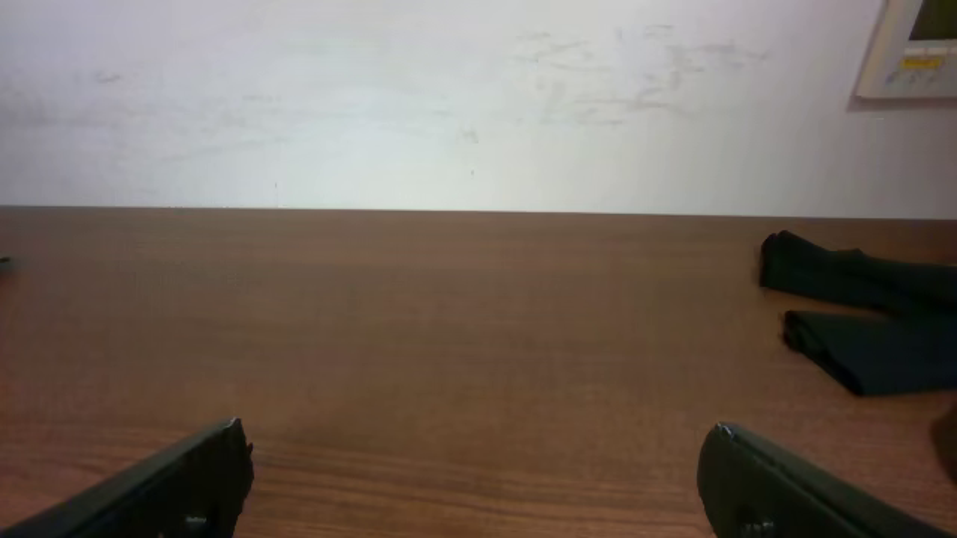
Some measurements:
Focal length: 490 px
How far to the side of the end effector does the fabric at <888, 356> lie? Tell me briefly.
From here, 30.5 cm to the right.
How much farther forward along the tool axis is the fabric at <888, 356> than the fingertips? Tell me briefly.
Roughly 22.6 cm.
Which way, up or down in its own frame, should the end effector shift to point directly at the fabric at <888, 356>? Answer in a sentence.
Go down.
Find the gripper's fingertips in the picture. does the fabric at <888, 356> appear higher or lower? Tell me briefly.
In the picture, the fabric at <888, 356> appears higher than the gripper's fingertips.
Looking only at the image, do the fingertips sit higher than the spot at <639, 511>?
Yes.
